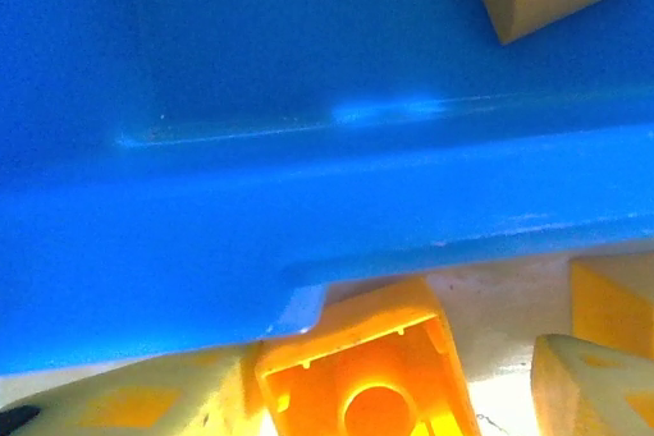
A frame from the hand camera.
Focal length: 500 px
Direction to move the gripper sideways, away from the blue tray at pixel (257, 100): right.
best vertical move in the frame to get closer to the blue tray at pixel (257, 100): up
